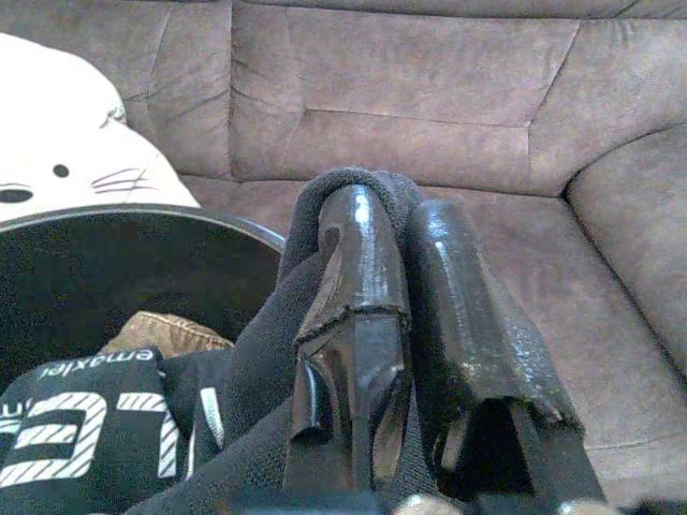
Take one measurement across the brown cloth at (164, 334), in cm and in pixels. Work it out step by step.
True span ≈ 7.7 cm
Edges: (120, 332), (224, 338)
Apparent span = √((224 − 120)² + (338 − 332)²) = 104 px
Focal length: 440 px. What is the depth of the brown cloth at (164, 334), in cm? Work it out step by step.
Depth = focal length × true span ÷ apparent span = 440 × 7.7 ÷ 104 = 32.6 cm
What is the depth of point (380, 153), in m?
0.811
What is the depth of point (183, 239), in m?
0.305
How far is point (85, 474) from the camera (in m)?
0.178
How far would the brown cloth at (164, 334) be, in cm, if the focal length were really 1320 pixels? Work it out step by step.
Depth = focal length × true span ÷ apparent span = 1320 × 7.7 ÷ 104 = 97.7 cm
